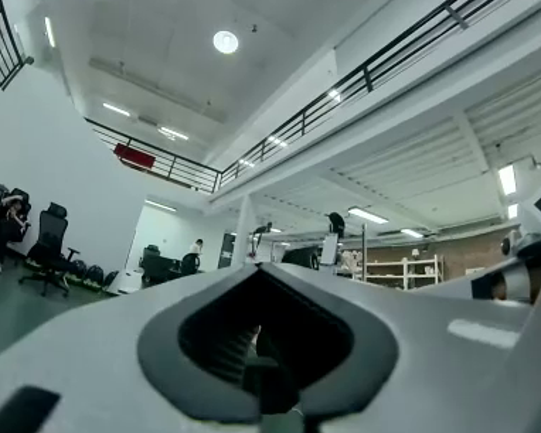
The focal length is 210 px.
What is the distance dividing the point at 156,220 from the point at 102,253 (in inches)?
96.35

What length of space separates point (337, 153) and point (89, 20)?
256.78 inches

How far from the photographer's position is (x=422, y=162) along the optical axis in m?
2.544

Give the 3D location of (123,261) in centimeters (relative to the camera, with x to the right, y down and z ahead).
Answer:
(-254.1, 90.6, 337.2)

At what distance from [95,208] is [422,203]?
6.086 meters

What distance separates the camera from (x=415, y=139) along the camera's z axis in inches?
84.21

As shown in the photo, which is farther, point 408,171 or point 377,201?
point 377,201

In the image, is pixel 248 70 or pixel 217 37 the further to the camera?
pixel 248 70

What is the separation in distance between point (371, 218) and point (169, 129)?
7.250m

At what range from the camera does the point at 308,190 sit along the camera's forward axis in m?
3.941

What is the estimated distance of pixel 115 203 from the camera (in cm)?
332.3

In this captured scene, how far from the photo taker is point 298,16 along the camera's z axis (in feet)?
10.092

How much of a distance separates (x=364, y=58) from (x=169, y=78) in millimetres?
5164

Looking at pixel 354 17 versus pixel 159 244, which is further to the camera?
pixel 159 244

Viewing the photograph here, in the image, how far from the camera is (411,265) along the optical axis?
5979 millimetres

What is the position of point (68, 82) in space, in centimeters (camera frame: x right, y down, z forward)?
(-672.5, -402.6, 434.4)

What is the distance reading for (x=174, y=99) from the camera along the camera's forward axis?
5562 mm

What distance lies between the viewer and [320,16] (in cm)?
301.9

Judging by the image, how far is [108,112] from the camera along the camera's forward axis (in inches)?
241.86

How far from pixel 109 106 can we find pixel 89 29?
3.236 m

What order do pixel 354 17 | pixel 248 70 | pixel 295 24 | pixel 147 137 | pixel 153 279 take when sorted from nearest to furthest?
pixel 153 279, pixel 354 17, pixel 295 24, pixel 248 70, pixel 147 137

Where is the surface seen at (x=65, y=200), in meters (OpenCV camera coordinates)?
(-3.402, -0.072, 2.718)

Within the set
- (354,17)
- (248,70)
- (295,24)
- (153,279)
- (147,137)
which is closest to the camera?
(153,279)
